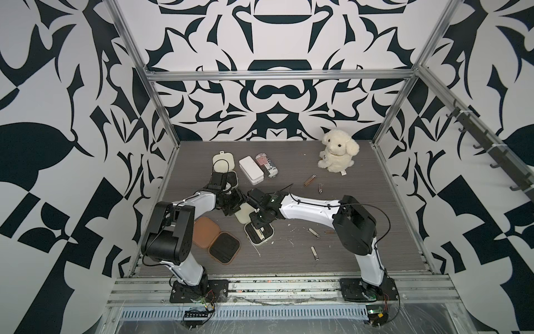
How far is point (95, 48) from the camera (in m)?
0.69
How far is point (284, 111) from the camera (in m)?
1.12
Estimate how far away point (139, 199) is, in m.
0.93
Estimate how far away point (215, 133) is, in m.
1.24
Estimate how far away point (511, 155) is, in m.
0.57
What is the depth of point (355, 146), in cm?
94.5
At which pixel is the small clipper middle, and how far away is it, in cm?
(317, 235), 87.8 cm
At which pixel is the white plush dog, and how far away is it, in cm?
(340, 149), 96.1 cm
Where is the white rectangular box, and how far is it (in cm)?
(247, 164), 106.7 cm
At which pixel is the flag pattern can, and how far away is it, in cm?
(262, 159), 109.8 cm
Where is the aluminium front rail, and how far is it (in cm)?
(131, 291), 77.2 cm
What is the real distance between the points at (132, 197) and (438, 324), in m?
1.22
